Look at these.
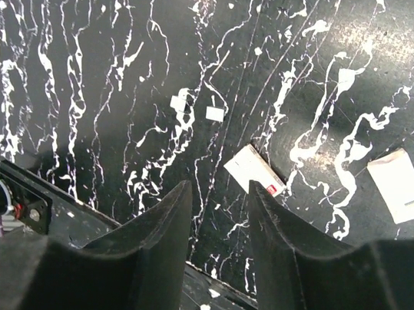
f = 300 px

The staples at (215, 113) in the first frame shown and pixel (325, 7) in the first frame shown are 5 inches apart.
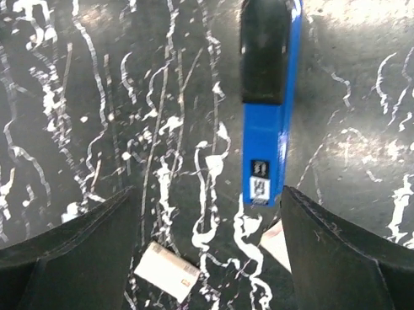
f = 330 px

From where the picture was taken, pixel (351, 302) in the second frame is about 3 inches away.
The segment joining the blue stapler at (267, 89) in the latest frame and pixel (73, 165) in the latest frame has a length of 8 inches.
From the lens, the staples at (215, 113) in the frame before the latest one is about 12 inches away.
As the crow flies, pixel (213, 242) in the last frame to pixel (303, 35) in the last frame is 7 inches.
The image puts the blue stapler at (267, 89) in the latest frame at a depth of 7 inches.
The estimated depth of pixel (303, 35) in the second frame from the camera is 9 inches.
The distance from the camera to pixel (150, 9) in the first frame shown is 12 inches.
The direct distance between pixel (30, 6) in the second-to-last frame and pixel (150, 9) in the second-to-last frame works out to 7 inches.
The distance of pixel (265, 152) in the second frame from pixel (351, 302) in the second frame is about 6 inches.
